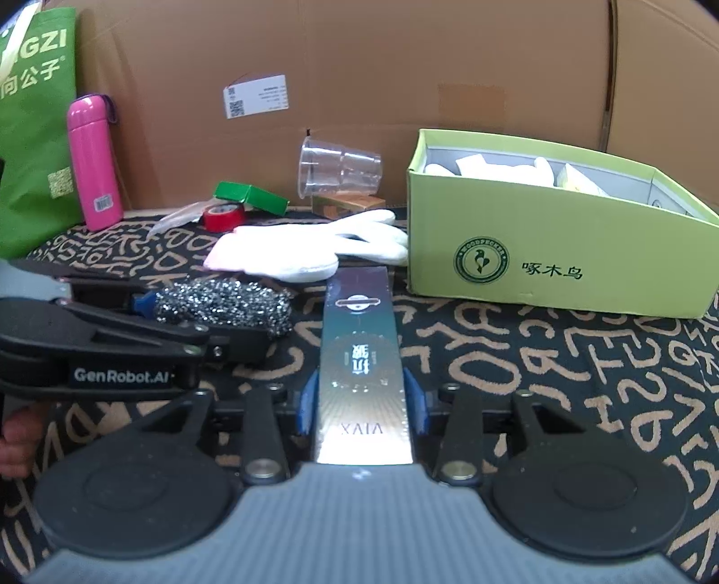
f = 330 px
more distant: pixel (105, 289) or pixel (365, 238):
pixel (365, 238)
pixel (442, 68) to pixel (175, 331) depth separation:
0.161 m
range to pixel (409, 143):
0.328 m
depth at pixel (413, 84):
0.290 m
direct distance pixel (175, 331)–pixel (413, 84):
0.312 m
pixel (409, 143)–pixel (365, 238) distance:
0.152 m
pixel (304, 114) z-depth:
0.326 m
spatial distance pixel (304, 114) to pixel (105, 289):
0.274 m
